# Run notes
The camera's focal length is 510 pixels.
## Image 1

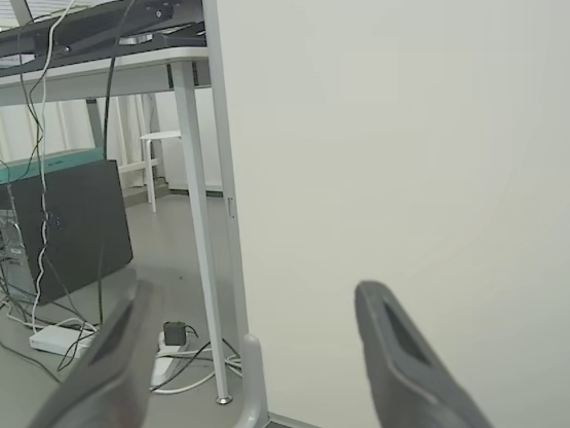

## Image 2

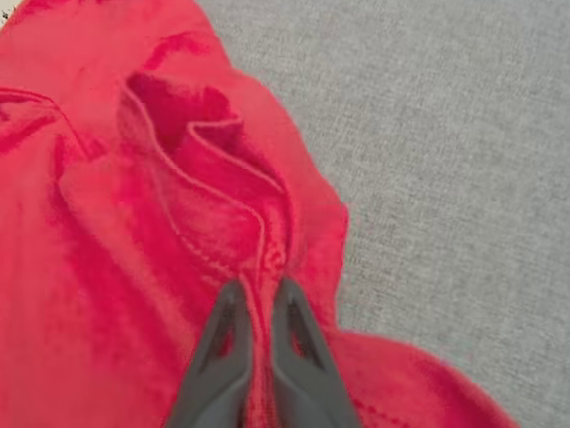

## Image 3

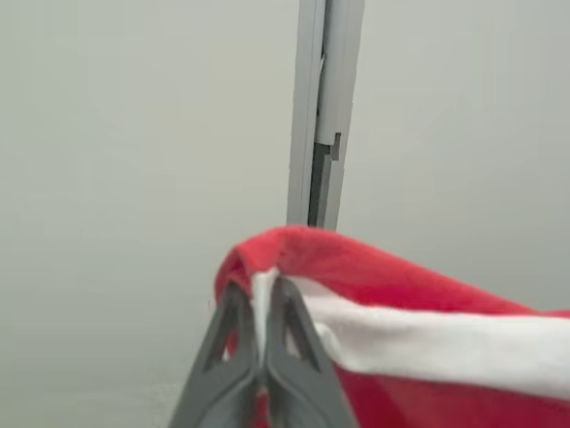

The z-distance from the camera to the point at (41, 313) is 593 millimeters.
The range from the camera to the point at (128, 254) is 599 millimeters.
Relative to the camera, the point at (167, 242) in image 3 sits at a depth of 607 millimeters.
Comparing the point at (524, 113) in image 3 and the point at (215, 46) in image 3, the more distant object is the point at (524, 113) in image 3.
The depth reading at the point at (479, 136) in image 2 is 169 millimeters.
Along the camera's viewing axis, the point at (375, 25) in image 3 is 595 millimeters out.
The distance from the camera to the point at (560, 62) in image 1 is 608 millimeters.
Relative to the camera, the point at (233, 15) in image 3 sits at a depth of 549 millimeters.
